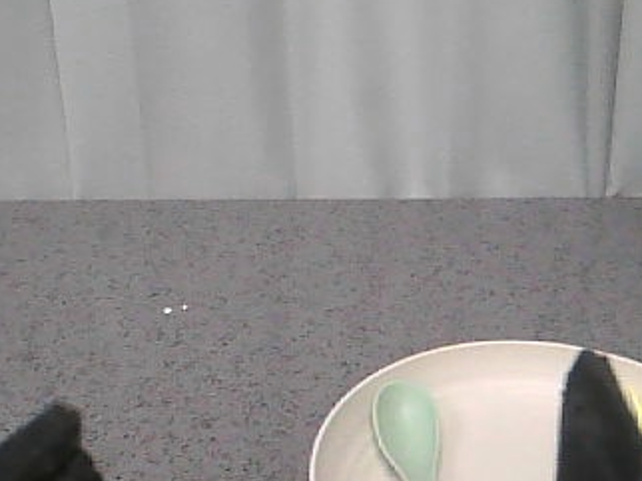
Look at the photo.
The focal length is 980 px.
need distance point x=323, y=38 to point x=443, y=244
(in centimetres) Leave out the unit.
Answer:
18.1
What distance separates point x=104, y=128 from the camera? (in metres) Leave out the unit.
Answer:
0.779
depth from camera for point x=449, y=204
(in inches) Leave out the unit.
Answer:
31.1
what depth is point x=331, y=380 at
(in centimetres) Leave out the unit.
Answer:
57.4
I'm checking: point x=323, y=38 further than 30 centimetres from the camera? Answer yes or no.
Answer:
yes
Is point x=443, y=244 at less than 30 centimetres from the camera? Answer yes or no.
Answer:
no
